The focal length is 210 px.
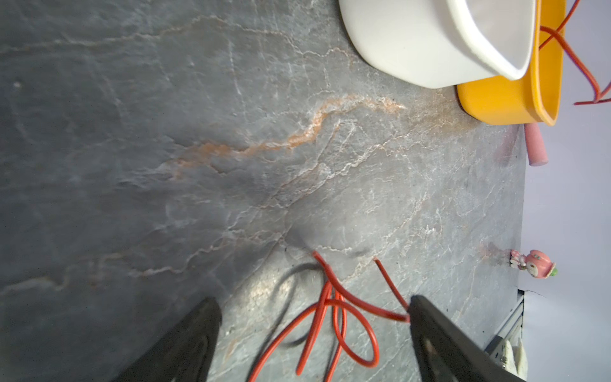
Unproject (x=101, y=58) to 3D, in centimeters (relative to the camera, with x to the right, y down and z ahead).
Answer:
(-7.2, -4.2, 7.4)

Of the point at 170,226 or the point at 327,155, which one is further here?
the point at 327,155

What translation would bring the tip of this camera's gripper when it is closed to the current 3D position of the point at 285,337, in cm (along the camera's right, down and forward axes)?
(-1.3, 2.9, 2.8)

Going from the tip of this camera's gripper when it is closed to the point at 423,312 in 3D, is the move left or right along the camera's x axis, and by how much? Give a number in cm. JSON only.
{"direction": "right", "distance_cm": 4.4}

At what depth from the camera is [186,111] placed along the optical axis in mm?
89

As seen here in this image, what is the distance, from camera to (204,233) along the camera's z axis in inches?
3.75

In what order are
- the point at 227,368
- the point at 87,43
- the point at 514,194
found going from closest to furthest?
the point at 87,43 < the point at 227,368 < the point at 514,194

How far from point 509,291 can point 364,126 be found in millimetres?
517

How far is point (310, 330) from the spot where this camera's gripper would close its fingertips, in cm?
4.7

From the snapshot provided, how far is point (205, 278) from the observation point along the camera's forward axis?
9.6cm

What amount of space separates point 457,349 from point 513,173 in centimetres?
49.3

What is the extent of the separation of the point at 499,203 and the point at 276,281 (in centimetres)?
41.9

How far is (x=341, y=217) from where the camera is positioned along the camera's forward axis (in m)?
0.145

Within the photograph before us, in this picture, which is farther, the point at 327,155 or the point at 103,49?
the point at 327,155

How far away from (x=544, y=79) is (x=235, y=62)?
389 millimetres

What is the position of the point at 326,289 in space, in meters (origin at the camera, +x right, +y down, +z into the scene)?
(0.010, 0.057, 0.130)

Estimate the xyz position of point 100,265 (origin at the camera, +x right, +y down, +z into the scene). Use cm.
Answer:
(-7.4, 2.6, 7.6)

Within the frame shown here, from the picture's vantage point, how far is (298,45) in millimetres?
119

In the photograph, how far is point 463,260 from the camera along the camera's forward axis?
278mm

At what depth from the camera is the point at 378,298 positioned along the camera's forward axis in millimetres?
173

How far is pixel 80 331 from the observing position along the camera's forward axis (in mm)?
73

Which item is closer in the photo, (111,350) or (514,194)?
(111,350)

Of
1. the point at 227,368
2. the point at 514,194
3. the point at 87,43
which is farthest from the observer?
the point at 514,194

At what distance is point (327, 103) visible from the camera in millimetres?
133

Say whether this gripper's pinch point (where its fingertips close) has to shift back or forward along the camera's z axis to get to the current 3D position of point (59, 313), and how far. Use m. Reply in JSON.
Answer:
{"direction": "back", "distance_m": 0.024}

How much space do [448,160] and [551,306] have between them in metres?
0.565

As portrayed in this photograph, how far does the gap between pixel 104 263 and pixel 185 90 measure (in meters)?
0.067
